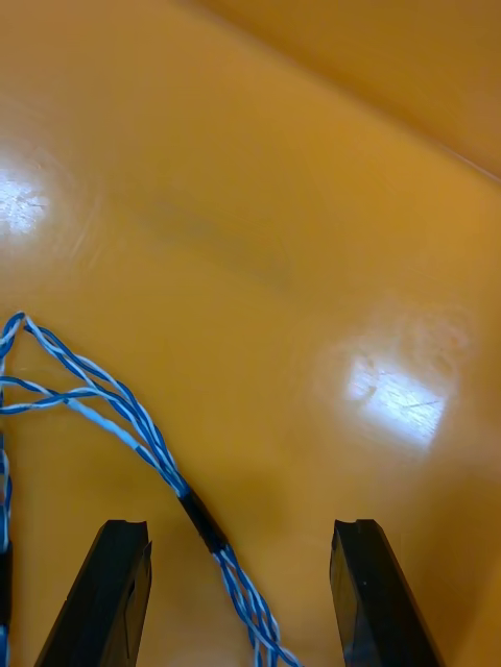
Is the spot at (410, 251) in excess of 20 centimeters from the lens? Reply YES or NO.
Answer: NO
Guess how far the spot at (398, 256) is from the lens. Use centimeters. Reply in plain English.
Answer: Close to 13.4 centimeters.
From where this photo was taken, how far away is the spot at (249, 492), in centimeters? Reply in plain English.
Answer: That's 12.3 centimeters.
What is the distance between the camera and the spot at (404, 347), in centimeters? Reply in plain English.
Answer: It's roughly 13.3 centimeters from the lens.
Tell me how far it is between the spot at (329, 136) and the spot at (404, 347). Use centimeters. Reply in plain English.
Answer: My estimate is 7.2 centimeters.
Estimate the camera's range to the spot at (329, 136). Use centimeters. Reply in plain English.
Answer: About 13.1 centimeters from the camera.
